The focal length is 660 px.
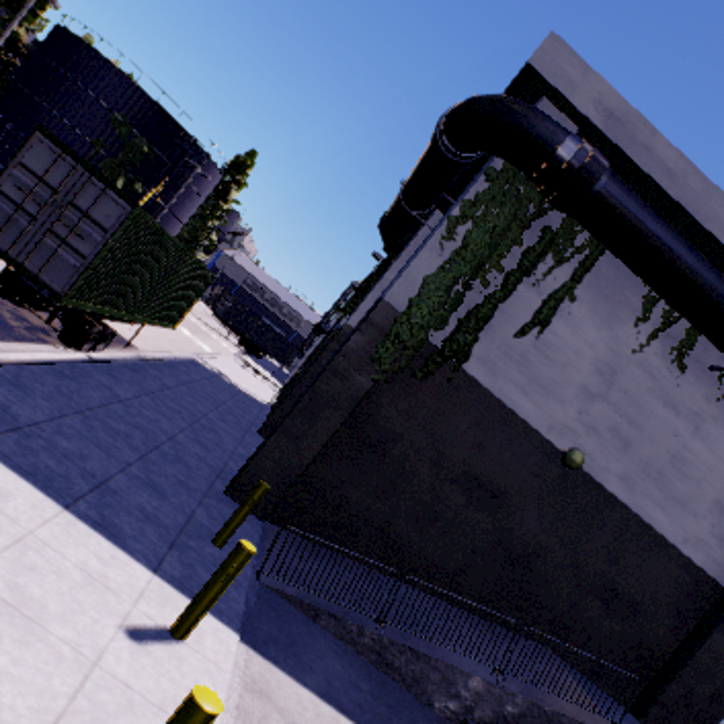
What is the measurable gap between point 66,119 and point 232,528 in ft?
184

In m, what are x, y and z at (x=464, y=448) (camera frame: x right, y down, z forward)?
(2.16, 1.84, 13.64)

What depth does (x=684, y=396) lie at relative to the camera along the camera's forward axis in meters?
14.1

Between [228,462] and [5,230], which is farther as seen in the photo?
[228,462]

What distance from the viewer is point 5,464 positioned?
7.33m

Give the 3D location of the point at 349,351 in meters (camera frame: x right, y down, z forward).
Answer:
(-0.23, -0.16, 12.90)

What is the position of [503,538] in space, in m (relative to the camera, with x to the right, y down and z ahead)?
(3.03, 3.80, 13.74)

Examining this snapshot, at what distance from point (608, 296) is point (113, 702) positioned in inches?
477

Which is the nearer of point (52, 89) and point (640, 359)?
point (640, 359)

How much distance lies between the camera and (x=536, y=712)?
10222 mm

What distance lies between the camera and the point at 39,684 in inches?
181

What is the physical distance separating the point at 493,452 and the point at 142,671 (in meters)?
9.42

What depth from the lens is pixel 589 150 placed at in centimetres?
1211

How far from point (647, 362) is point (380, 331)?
5.82 metres

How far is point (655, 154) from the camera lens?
42.4 ft

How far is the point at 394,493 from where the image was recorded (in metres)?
13.5

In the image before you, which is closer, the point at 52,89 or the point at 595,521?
the point at 595,521

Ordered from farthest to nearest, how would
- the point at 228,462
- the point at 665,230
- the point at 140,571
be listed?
the point at 228,462, the point at 665,230, the point at 140,571

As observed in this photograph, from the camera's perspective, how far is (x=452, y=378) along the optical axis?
1357cm

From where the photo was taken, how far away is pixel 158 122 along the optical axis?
57.9 m

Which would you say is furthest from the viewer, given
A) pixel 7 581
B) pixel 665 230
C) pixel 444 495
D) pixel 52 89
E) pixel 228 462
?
pixel 52 89

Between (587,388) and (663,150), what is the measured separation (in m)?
4.79

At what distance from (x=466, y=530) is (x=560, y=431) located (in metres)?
2.89
